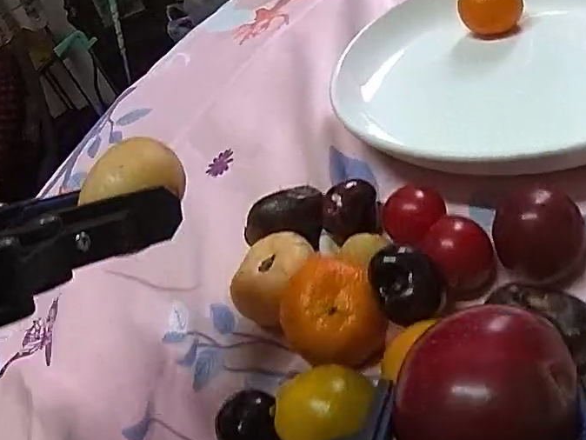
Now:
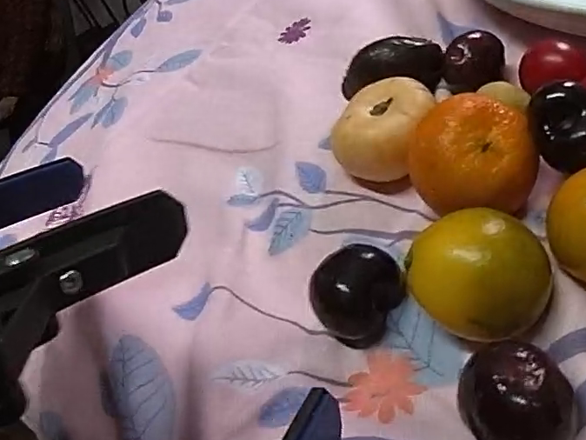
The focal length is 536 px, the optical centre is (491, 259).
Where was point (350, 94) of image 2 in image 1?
[250, 243]
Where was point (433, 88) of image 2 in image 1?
[314, 237]
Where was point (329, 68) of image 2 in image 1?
[242, 207]
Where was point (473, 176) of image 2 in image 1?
[322, 336]
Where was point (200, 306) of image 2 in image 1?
[142, 433]
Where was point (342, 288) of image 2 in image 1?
[239, 428]
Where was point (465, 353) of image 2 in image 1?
out of view
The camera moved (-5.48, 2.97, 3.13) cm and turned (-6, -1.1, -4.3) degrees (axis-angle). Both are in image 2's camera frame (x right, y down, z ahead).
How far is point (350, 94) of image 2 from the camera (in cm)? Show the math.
Same point in image 1: (250, 243)
Lens distortion: too large to triangulate
Depth ≈ 23.0 cm
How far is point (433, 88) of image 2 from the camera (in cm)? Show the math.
Same point in image 1: (314, 237)
Lens distortion: too large to triangulate
Depth ≈ 22.5 cm
